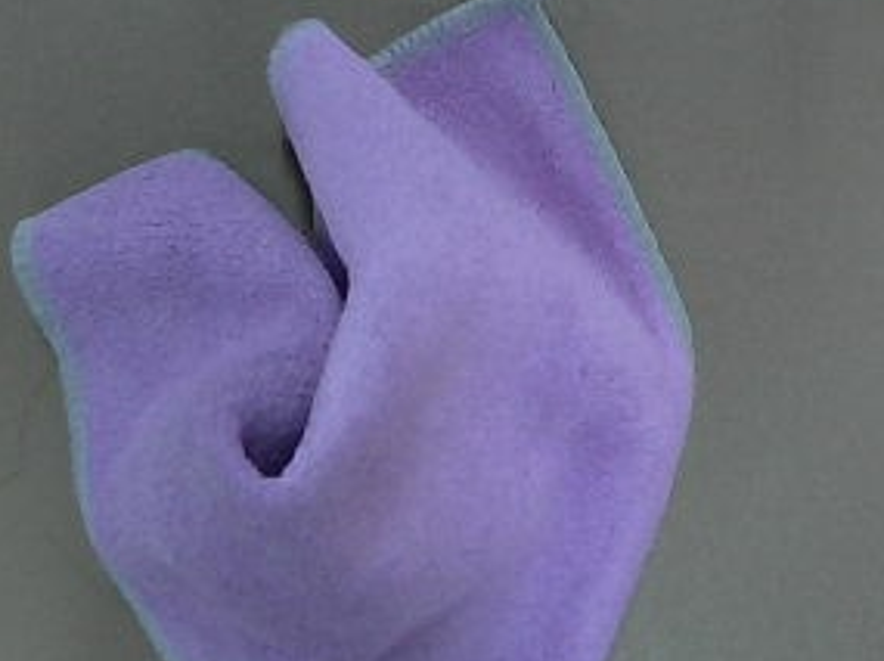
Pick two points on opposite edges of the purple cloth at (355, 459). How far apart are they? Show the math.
Real size ≈ 14.9 cm
Edges: (112, 574), (682, 307)
Size in the image = sqrt((682 - 112)^2 + (574 - 307)^2) = 629 px
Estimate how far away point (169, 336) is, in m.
0.329
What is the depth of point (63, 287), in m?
0.329
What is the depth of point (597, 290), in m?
0.321
